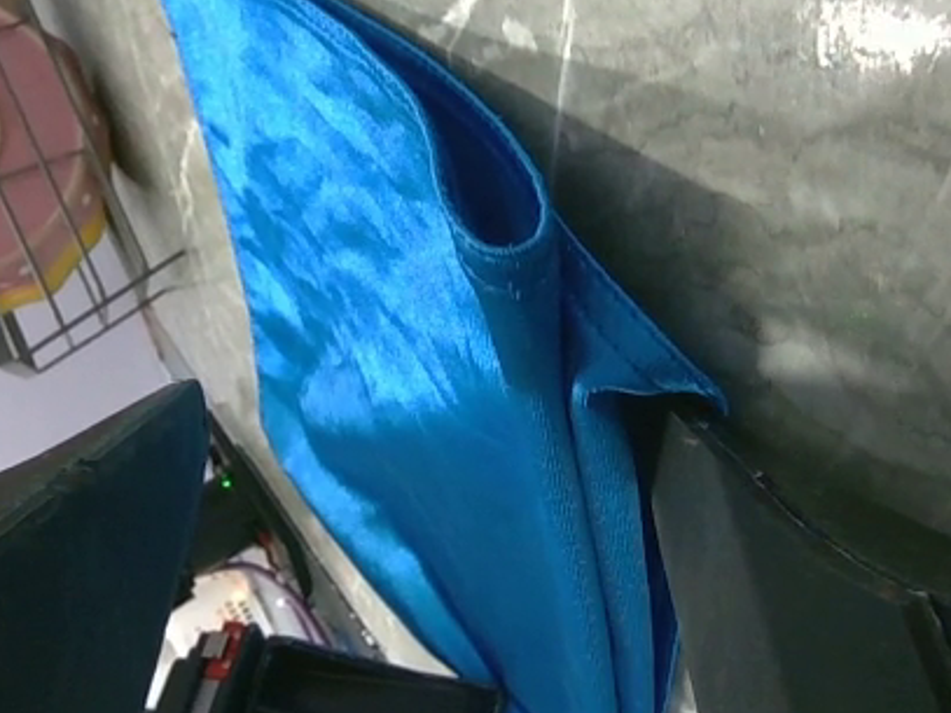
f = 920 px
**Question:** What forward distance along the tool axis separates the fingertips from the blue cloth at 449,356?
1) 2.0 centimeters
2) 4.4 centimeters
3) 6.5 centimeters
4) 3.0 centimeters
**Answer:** 2)

